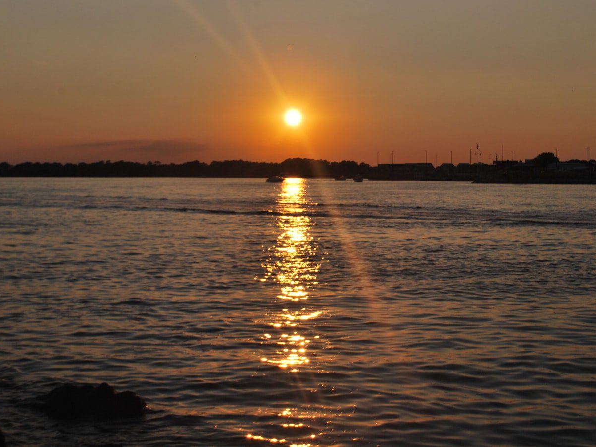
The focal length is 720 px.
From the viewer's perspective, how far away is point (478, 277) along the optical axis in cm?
2163

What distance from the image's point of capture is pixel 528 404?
9.34m

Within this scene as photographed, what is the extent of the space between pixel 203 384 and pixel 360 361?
261cm

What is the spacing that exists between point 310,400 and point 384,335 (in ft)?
13.2

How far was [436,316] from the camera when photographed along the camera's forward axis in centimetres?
1529

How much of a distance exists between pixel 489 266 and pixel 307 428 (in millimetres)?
17035

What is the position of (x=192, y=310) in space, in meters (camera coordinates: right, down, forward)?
(-2.37, 1.95, 16.35)

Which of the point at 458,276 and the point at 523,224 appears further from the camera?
the point at 523,224

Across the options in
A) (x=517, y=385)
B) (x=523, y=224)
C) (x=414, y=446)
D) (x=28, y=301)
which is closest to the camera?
(x=414, y=446)

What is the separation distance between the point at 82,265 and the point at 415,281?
11611 mm

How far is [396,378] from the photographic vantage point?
10556mm

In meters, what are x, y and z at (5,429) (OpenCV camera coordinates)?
(-3.52, 2.48, 8.84)

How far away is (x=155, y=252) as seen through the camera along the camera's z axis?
29.8m

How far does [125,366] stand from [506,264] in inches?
658

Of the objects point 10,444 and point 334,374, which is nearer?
point 10,444

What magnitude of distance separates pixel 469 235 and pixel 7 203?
55958 millimetres

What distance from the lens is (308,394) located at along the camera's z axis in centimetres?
1000

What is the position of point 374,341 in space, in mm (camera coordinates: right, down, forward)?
(1373, 2132, 12913)

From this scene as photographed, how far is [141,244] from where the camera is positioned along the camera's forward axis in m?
33.8

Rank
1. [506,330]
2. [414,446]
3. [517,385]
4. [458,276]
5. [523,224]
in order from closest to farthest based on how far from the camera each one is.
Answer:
[414,446]
[517,385]
[506,330]
[458,276]
[523,224]

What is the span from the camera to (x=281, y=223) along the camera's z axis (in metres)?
50.3

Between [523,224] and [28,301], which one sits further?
[523,224]

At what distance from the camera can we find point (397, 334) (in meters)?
13.5
